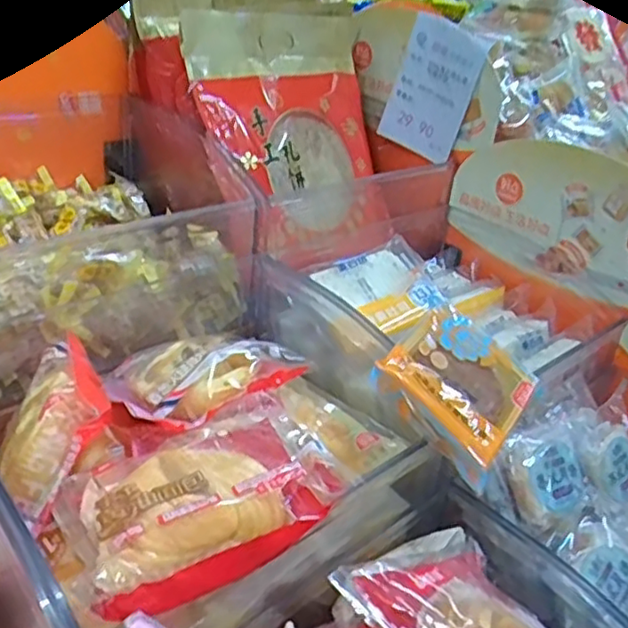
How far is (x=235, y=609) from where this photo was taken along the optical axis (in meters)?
0.431

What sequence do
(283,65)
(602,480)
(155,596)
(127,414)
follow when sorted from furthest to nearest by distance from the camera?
(283,65)
(602,480)
(127,414)
(155,596)

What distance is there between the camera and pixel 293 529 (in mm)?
354

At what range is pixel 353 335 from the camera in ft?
1.815

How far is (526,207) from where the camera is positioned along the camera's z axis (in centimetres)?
72.8

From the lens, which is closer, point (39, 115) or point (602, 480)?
point (602, 480)

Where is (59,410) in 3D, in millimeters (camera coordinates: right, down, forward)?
(-156, 59, 409)

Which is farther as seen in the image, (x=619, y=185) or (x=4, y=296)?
(x=619, y=185)

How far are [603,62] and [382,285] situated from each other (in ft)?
2.241

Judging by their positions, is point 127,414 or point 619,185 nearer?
point 127,414

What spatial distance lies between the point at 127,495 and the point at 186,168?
1.494 ft

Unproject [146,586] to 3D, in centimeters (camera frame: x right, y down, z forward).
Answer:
(-8.1, 13.2, 32.5)

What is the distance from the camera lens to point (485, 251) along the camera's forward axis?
0.771m

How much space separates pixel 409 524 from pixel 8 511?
0.967ft

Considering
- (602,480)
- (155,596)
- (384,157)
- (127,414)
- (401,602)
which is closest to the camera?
(155,596)

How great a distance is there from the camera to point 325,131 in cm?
75.5

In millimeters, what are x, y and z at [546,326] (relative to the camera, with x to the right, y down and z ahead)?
(245, 13, 697)

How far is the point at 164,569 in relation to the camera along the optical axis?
328 mm

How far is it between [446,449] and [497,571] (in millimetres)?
152

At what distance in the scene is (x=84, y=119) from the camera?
70.6 centimetres

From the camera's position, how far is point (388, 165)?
0.851m

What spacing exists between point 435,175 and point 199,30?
0.316 m

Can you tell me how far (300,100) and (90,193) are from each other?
0.824 ft
